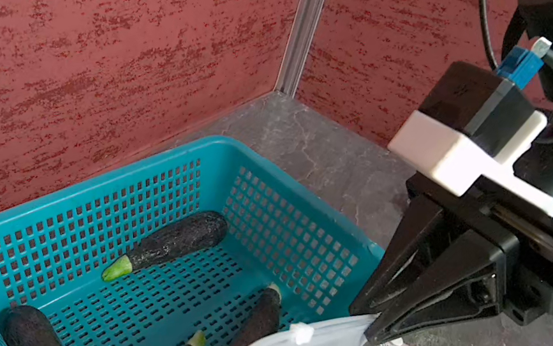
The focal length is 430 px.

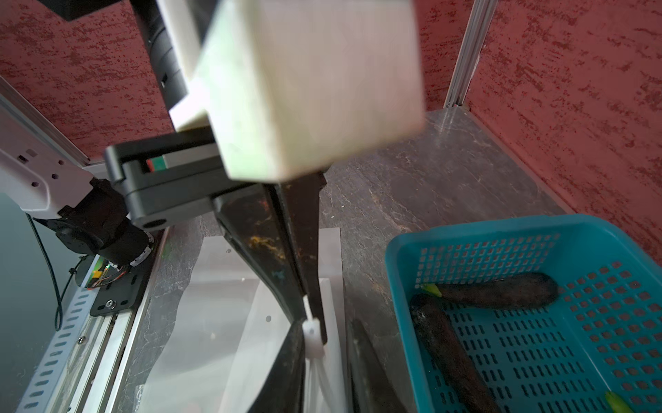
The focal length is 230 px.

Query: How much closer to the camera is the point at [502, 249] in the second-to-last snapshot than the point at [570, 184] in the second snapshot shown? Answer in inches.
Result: 6.1
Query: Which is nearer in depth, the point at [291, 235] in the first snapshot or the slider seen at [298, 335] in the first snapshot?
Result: slider seen at [298, 335] in the first snapshot
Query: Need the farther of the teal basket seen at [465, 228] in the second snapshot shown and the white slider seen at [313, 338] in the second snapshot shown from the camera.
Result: teal basket
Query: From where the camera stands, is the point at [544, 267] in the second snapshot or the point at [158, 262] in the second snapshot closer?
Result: point at [544, 267] in the second snapshot
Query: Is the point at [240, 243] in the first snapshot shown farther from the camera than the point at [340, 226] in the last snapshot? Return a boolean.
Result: True
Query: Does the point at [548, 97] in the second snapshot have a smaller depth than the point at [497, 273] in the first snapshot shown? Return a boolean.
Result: False
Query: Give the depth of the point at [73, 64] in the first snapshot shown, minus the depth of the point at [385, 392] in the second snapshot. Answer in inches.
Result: 16.6
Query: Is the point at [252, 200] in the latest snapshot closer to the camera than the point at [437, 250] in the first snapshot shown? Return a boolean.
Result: True
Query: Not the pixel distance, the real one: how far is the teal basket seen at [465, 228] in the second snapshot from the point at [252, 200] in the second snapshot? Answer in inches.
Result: 10.6
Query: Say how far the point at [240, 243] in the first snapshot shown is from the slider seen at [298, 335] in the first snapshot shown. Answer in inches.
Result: 13.8
